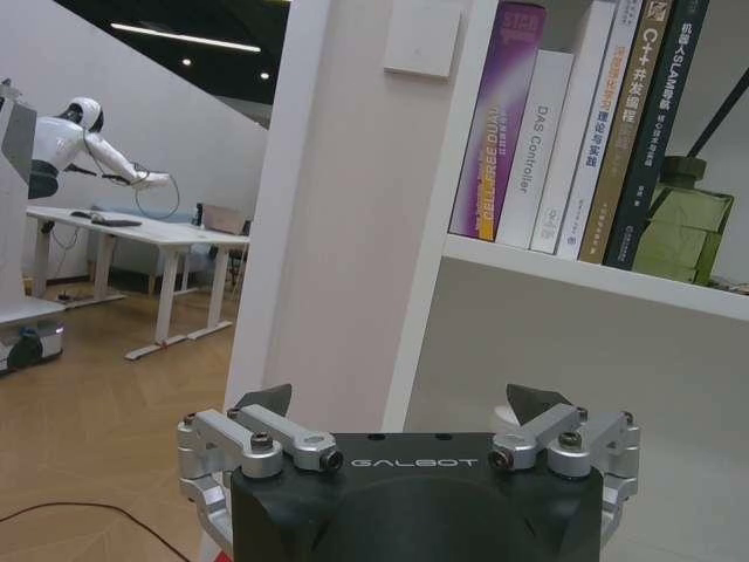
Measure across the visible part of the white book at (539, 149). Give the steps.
Physical size ≈ 3.0 cm
Edges: (517, 144), (552, 152)
Size in the image = sqrt((552 - 517)^2 + (152 - 144)^2) = 36 px
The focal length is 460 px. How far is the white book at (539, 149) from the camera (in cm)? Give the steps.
Distance = focal length * physical size / size in the image = 460 * 3.0 / 36 = 38.3 cm
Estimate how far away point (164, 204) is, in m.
4.568
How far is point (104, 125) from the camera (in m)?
3.877
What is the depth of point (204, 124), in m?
5.149
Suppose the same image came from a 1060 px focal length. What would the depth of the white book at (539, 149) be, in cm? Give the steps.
Distance = focal length * physical size / size in the image = 1060 * 3.0 / 36 = 88.3 cm
